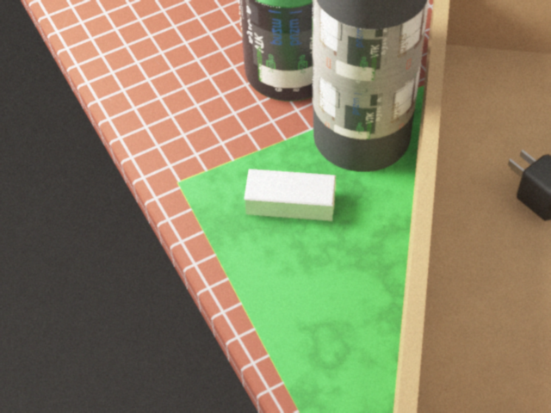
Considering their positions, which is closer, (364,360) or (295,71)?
(364,360)

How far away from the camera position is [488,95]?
796 millimetres

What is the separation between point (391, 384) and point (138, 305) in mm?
903

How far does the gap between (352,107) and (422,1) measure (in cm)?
9.7

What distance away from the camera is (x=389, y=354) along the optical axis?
671 millimetres

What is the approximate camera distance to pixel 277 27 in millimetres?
732

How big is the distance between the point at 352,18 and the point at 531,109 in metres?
0.220

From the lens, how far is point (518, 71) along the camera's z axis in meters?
0.809

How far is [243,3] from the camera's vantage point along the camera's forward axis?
73.9 cm

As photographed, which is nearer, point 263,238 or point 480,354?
point 480,354

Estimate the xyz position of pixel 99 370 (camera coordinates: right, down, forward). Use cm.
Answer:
(-25.5, 23.7, 145.6)

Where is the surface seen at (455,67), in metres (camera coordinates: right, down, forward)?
(0.146, -0.112, 0.814)

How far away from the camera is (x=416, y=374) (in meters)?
0.581

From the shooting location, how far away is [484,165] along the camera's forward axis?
0.756m

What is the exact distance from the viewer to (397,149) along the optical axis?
75.1 cm

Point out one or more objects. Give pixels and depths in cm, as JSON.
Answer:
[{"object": "block", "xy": [290, 194], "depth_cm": 72.3}]

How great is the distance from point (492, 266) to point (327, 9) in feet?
0.706

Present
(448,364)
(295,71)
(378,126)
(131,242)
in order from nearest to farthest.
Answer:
(448,364) < (378,126) < (295,71) < (131,242)
